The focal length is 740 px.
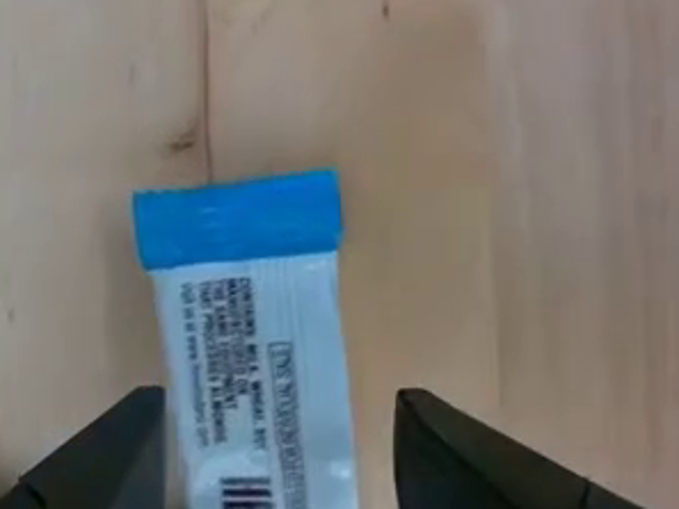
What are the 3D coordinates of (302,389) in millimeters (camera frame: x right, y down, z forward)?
(-6, 22, 119)

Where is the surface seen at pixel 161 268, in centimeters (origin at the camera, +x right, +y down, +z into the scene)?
(-2.9, 0.2, 11.8)

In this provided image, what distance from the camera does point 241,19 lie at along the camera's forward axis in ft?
0.403

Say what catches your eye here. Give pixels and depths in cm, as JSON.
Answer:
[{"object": "blue-and-white bar", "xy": [254, 411], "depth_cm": 11.9}]

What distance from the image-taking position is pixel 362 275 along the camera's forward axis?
126 millimetres

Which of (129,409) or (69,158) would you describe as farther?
(69,158)

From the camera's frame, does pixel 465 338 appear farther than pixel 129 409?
Yes

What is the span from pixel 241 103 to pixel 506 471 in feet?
0.239

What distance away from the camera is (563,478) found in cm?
8.1

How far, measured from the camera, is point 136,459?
7.7 cm

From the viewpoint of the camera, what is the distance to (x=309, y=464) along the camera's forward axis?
12.0 centimetres

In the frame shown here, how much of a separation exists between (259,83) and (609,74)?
0.054m

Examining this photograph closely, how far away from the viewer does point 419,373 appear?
12.8cm

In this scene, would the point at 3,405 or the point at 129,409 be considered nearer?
the point at 129,409

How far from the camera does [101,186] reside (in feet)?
0.411

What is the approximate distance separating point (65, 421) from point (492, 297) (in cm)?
7.8

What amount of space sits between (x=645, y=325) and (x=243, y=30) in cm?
8.0

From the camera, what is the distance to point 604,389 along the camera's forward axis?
12.8 cm
